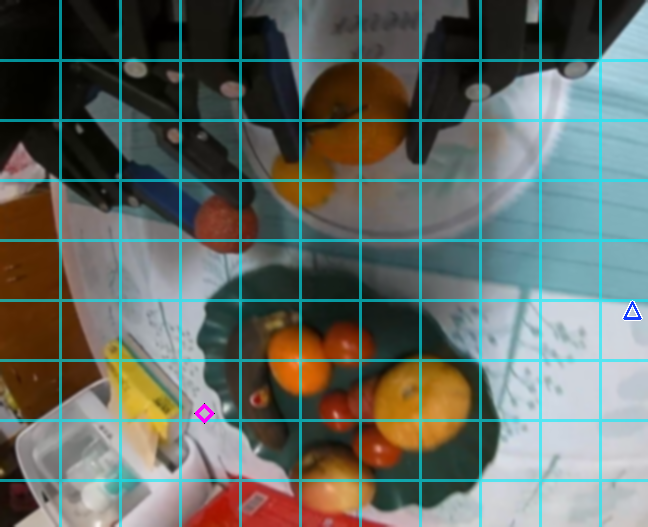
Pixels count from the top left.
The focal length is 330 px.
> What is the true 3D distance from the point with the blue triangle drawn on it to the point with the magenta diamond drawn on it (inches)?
17.3 inches or so.
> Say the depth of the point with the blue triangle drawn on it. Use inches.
The camera is 5.0 inches from the point with the blue triangle drawn on it.
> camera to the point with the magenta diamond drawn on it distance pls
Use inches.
Depth: 14.8 inches.
